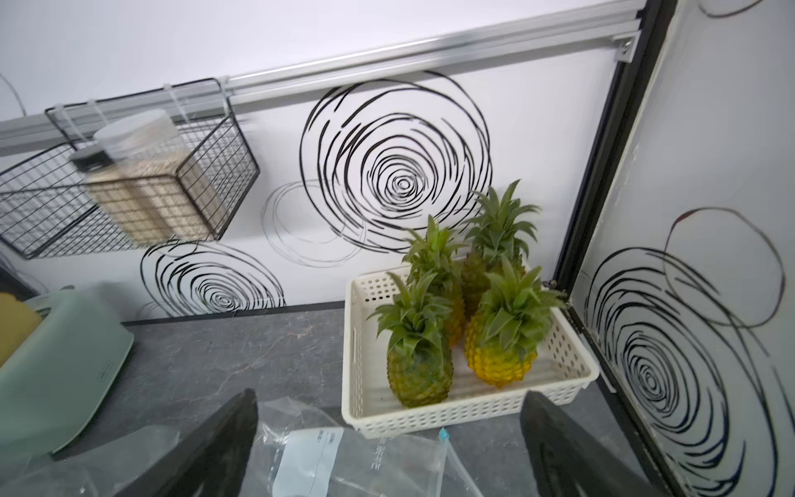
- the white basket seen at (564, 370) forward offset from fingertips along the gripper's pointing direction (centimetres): 23.4
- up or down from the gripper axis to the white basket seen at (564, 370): down
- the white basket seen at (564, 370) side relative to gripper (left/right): right
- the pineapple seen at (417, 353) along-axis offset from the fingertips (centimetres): 19.3
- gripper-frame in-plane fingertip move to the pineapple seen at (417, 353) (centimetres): 3.3 to the right and 17.7 down
